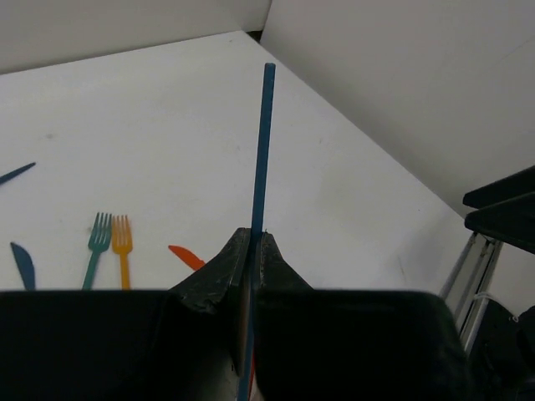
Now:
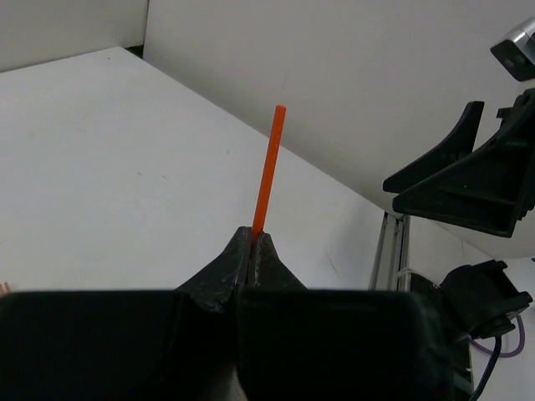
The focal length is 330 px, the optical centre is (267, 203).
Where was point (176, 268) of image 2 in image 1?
hidden
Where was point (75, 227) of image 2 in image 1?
[180, 185]
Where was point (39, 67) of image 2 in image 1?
[174, 45]
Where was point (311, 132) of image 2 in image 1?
[409, 134]
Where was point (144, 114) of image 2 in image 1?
[251, 96]
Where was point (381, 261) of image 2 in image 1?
[457, 279]
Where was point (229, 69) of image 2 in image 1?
[337, 61]
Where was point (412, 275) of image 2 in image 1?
[490, 301]
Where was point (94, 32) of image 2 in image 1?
[222, 17]
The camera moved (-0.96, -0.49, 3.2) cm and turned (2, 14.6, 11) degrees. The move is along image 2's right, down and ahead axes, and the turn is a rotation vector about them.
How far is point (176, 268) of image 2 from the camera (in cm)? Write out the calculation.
Same point in image 1: hidden, so can't triangulate
Depth: about 41.6 cm
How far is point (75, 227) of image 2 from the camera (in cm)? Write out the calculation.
Same point in image 1: (180, 185)
Lens distortion: small
With the camera's turn undone = (180, 185) rotated by (-2, -14.6, -11) degrees = (81, 223)
Parallax in x = 81 - 75 = 6 px, too small to triangulate
Depth: about 40.0 cm
